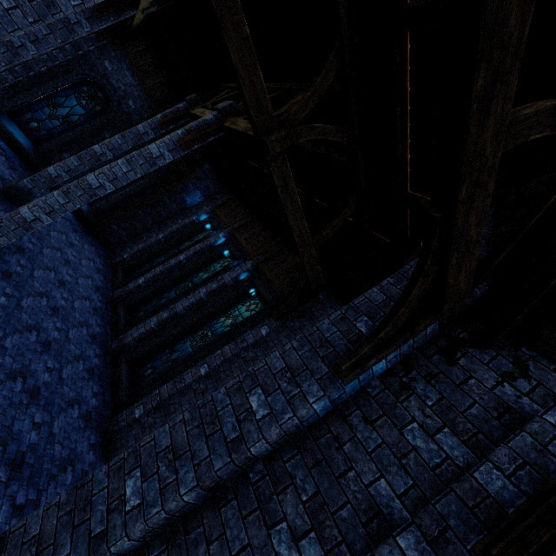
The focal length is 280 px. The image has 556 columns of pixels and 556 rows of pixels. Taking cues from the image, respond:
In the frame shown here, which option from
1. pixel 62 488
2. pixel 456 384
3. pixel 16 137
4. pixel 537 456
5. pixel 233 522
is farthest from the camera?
pixel 16 137

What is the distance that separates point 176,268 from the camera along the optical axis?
12.1 m

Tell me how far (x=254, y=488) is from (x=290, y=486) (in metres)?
0.36

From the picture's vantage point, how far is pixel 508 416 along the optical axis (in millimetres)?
2502

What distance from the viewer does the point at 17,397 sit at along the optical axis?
18.3 feet

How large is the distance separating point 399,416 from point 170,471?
2368 millimetres

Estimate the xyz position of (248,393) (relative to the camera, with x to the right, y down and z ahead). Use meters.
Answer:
(-0.34, 1.30, 3.14)

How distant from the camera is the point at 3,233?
21.1 ft

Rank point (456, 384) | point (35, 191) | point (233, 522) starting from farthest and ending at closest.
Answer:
1. point (35, 191)
2. point (456, 384)
3. point (233, 522)

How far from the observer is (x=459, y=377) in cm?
284

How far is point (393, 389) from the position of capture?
296cm

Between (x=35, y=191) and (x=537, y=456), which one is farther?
(x=35, y=191)

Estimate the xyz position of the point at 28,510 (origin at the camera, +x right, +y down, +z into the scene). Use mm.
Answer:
(-4166, 3876, 4637)

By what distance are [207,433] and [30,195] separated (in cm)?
1094

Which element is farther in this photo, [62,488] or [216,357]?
[216,357]

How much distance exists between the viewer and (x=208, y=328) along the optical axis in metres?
9.30

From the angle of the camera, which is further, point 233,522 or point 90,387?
point 90,387

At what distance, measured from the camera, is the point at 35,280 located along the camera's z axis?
8117mm

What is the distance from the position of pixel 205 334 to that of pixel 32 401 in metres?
4.38

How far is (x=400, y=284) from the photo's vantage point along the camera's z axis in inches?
138

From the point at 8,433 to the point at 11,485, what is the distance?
0.87 m

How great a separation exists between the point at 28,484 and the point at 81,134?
41.4 feet

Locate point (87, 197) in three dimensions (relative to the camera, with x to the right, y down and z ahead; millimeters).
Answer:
(-4662, -1965, 6797)
